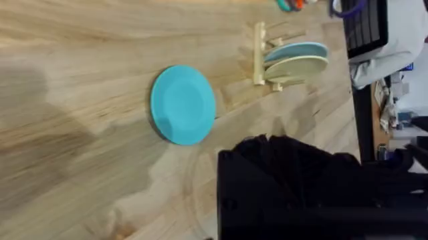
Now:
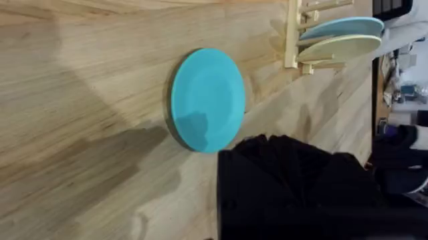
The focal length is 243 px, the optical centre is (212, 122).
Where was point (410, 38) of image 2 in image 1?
[395, 67]
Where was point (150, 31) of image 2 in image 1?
[135, 52]
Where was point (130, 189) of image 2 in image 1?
[117, 165]
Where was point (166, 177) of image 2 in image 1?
[147, 161]
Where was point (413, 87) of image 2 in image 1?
[410, 113]
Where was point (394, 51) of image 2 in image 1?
[386, 80]
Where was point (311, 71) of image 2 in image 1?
[279, 88]
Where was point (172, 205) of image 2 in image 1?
[152, 184]
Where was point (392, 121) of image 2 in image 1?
[393, 147]
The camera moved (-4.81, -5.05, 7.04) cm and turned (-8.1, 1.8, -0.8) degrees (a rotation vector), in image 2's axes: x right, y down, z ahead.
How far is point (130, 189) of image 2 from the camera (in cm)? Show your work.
Match in image 1: (117, 165)
Lens distortion: small
Without the rotation = (117, 165) rotated by (8.1, -1.8, 0.8) degrees = (109, 129)
Disparity in y = 129 − 189 = -60 px
Pixels from centre = 129 − 122 = 7 px
Depth = (focal length × move down − pixels from centre × move ahead) / disparity = (243 × (-5.05) − 7 × 7.04) / (-60) = (-1227.15 − 49.28) / (-60) = -1276.43 / (-60) = 21.3 cm
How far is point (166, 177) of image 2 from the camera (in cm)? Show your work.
Match in image 1: (147, 161)
Lens distortion: small
Without the rotation = (147, 161) rotated by (8.1, -1.8, 0.8) degrees = (139, 126)
Disparity in y = 126 − 177 = -51 px
Pixels from centre = 126 − 122 = 4 px
Depth = (focal length × move down − pixels from centre × move ahead) / disparity = (243 × (-5.05) − 4 × 7.04) / (-51) = (-1227.15 − 28.16) / (-51) = -1255.31 / (-51) = 24.6 cm
